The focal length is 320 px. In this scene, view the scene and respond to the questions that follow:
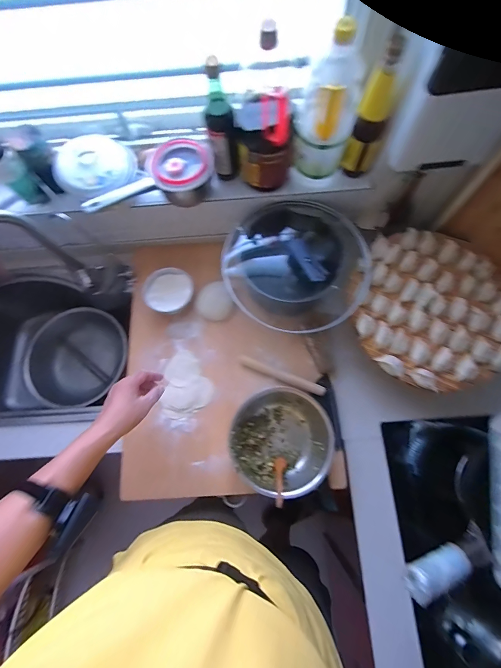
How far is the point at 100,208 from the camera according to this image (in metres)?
0.661

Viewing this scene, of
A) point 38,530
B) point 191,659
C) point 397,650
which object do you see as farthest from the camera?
point 397,650

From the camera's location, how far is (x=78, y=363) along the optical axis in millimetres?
1037

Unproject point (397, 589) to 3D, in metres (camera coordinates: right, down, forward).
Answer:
(0.301, 0.523, 0.646)

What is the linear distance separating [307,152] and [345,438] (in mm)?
676

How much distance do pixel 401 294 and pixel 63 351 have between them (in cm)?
101.0

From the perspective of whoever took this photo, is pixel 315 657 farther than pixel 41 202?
No

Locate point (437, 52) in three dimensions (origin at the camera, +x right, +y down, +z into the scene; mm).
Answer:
(270, -405, 455)

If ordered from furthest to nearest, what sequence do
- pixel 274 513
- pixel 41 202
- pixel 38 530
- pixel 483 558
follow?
1. pixel 274 513
2. pixel 41 202
3. pixel 483 558
4. pixel 38 530

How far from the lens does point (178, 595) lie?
12.34 inches

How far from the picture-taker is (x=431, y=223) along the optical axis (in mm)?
832

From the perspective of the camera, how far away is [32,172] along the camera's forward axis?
2.329ft

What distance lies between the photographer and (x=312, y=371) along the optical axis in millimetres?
780

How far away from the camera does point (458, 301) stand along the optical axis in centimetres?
72.6

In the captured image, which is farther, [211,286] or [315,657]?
[211,286]

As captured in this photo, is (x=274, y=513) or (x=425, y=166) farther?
(x=274, y=513)

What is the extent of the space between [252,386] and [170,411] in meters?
0.203

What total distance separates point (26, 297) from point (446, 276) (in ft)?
3.940

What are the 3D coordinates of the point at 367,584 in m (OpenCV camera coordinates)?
(0.246, 0.526, 0.663)

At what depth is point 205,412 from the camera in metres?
0.764

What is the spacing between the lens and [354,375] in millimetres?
803

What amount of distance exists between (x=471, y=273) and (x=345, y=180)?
14.55 inches

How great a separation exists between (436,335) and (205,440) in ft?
1.873
